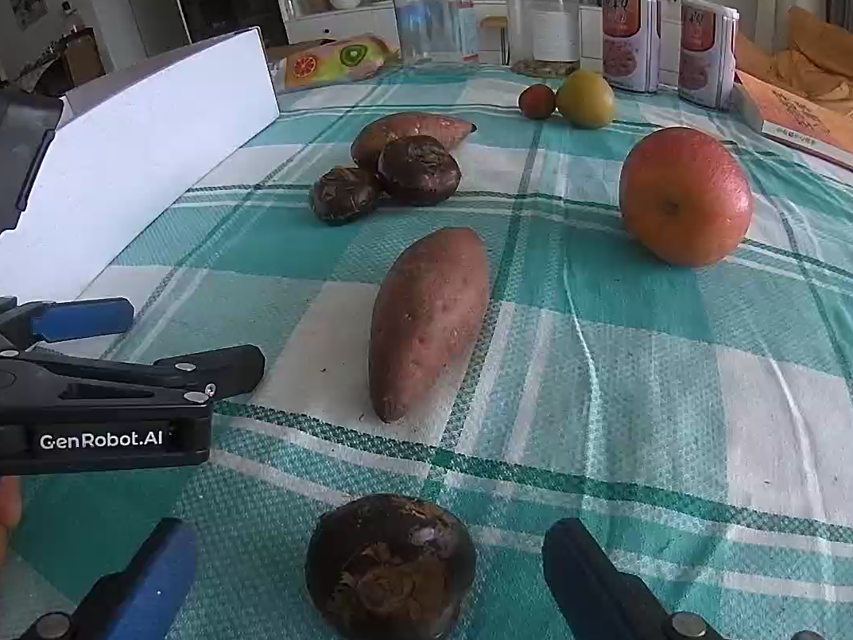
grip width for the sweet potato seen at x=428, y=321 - 0.04 m
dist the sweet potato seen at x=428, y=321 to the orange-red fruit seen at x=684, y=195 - 0.13 m
